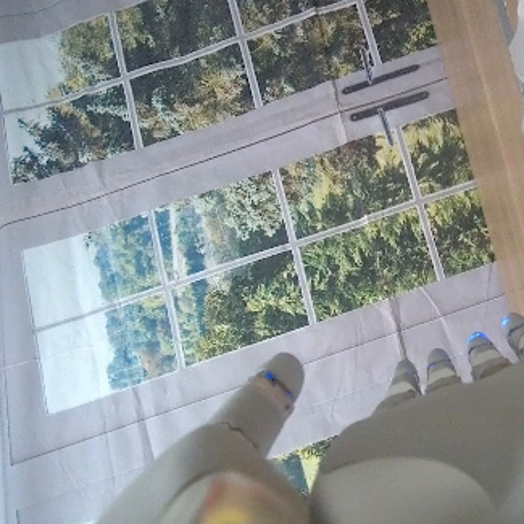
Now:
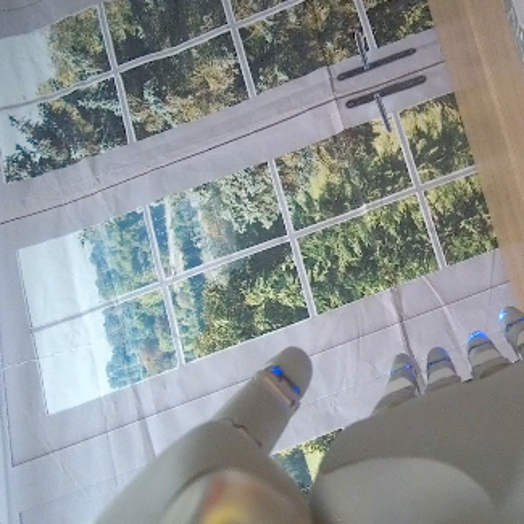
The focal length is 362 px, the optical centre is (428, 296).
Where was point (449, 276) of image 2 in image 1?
[446, 288]
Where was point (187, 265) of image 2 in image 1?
[190, 270]
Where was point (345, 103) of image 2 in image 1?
[349, 117]
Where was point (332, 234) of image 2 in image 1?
[334, 244]
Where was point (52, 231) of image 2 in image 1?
[57, 233]
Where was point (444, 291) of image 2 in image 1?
[441, 302]
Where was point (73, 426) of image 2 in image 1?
[72, 426]
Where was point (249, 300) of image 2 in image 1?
[250, 306]
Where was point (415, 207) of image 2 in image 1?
[415, 219]
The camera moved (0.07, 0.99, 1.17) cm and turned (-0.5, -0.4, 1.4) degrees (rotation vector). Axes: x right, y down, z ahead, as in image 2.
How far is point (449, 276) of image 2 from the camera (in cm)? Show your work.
Same point in image 1: (446, 288)
Lens distortion: small
Without the rotation = (446, 288) rotated by (0.5, 0.4, -1.4) degrees = (448, 284)
Shift in y = 284 - 276 = 8 px, too small to triangulate
Depth ≈ 52.1 cm
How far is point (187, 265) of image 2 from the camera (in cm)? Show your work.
Same point in image 1: (190, 270)
Lens distortion: small
Without the rotation = (190, 270) rotated by (0.5, 0.4, -1.4) degrees = (193, 273)
Shift in y = 273 - 265 = 8 px, too small to triangulate
Depth ≈ 52.8 cm
